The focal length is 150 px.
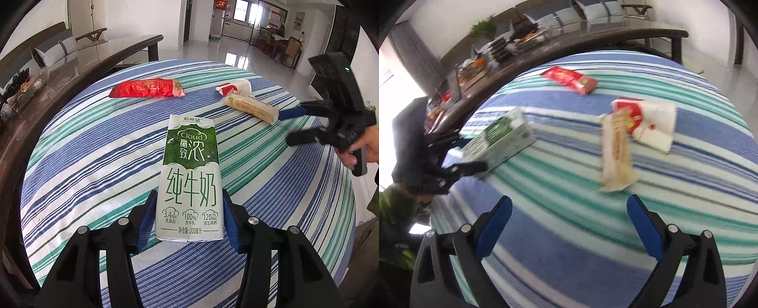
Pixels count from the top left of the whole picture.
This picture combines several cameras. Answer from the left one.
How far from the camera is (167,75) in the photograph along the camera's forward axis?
295 mm

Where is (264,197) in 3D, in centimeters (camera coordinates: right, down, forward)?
(8.4, 4.3, 14.3)

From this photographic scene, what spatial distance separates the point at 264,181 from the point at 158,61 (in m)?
0.416

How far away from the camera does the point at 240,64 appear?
1808 mm

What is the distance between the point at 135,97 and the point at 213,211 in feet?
0.686

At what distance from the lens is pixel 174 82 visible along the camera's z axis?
0.721 feet

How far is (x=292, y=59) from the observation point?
2.426 meters

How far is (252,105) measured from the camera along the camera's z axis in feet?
0.702

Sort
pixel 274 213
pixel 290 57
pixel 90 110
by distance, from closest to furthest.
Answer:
pixel 274 213
pixel 90 110
pixel 290 57

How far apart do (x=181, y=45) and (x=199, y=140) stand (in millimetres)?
2688

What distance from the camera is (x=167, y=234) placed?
0.273 ft

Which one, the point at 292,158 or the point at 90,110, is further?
the point at 90,110

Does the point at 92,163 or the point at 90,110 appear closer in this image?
the point at 92,163

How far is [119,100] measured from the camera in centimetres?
22.6

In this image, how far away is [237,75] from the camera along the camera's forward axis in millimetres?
338

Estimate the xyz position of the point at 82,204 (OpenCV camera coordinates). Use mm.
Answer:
(-115, 49, 119)

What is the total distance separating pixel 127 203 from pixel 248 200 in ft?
0.407

